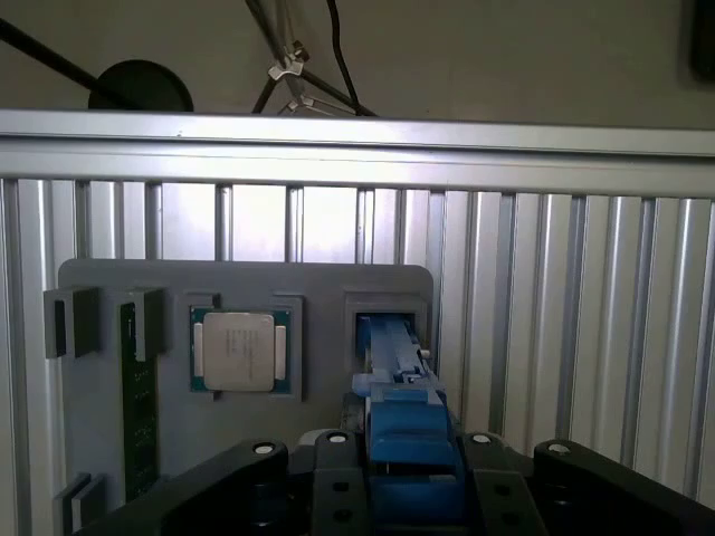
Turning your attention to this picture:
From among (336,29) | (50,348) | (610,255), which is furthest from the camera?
(336,29)

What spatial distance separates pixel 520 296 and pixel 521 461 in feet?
0.518

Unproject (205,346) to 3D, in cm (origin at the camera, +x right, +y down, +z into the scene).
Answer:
(-8.1, 4.0, 22.8)

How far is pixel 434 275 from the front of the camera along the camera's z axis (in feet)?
0.813

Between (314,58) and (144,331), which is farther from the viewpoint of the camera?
(314,58)

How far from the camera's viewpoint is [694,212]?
24.6 centimetres

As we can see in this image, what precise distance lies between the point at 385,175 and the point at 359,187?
16 millimetres

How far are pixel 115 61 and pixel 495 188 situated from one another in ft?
3.640

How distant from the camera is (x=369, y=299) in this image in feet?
0.740

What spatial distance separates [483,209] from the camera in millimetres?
245

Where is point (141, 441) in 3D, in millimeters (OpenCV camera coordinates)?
(-117, 92, 233)

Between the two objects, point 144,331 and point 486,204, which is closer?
point 144,331

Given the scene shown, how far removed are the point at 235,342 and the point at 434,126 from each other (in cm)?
15.7

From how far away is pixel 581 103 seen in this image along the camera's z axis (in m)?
1.049

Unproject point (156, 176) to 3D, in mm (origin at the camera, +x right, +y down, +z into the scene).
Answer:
(-112, -52, 241)

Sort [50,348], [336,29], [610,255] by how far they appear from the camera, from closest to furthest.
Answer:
[50,348] < [610,255] < [336,29]

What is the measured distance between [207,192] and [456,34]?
0.992 metres

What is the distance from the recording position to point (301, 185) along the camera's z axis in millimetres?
244

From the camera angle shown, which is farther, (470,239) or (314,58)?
(314,58)

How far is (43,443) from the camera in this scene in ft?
0.828

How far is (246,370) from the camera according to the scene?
0.229 m

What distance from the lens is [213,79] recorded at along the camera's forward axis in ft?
3.367

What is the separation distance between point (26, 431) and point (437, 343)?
24.4 centimetres
